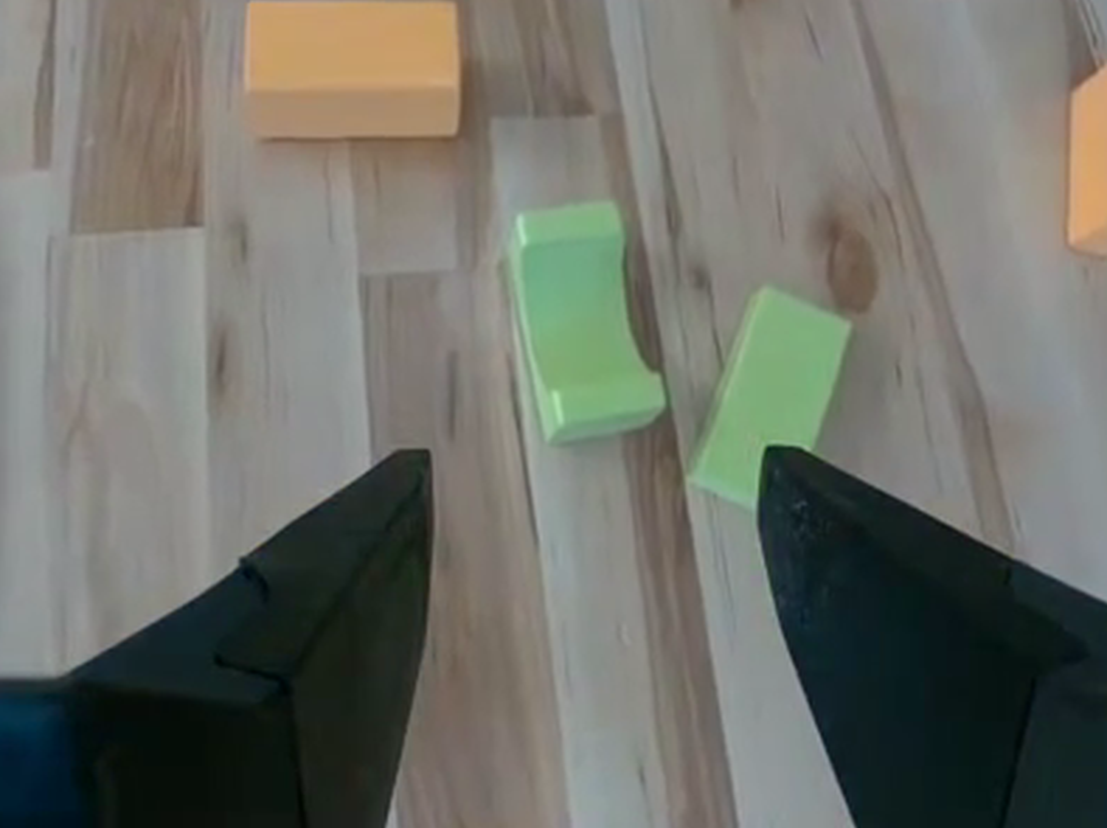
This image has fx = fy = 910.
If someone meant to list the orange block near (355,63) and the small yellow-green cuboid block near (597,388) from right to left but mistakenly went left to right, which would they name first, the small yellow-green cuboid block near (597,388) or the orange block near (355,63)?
the orange block
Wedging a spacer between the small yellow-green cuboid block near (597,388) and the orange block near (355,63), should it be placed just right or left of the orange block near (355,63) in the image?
right
